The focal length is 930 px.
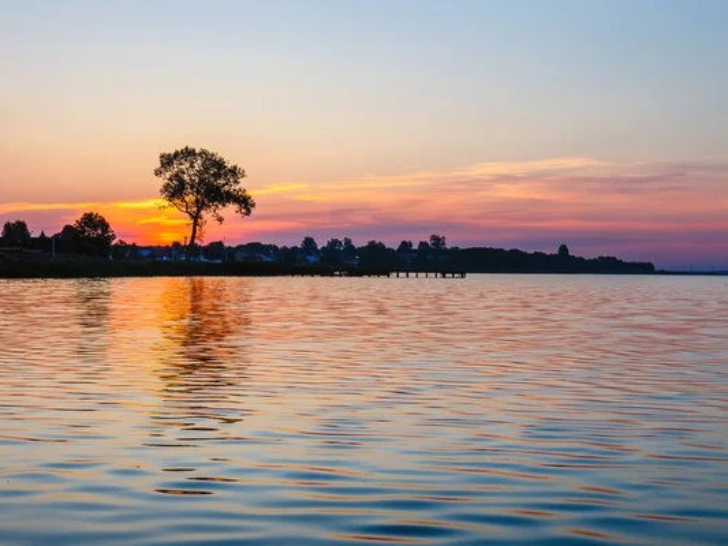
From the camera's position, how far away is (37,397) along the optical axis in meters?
18.8

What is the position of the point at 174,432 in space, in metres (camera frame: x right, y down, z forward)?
(-3.05, 2.56, 15.03)

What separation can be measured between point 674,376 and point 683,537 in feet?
50.7

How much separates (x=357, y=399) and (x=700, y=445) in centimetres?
722

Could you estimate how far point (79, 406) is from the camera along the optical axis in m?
17.7

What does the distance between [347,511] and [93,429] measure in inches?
261

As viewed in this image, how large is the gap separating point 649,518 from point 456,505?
2.05m

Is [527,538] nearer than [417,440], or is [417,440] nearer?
[527,538]

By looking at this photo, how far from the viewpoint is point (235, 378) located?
22.6 m

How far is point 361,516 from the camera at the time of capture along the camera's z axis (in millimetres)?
9807

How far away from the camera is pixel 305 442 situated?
14167 mm

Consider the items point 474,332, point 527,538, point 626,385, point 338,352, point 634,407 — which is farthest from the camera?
point 474,332

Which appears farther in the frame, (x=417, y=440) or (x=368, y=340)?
(x=368, y=340)

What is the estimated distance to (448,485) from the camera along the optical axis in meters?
11.3

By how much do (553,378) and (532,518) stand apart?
13392 millimetres

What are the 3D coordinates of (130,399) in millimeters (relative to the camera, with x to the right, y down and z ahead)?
(-4677, 2532, 18776)

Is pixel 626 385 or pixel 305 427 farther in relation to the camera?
pixel 626 385

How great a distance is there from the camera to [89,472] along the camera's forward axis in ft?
38.9

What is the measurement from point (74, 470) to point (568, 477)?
20.7ft

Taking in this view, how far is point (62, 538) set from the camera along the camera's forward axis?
8890 millimetres

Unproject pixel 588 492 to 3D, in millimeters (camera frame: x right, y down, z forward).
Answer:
(2649, 2593, 10984)

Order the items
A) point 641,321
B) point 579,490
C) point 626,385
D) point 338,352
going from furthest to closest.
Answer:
point 641,321 → point 338,352 → point 626,385 → point 579,490

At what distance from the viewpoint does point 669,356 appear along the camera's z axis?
29.1 m
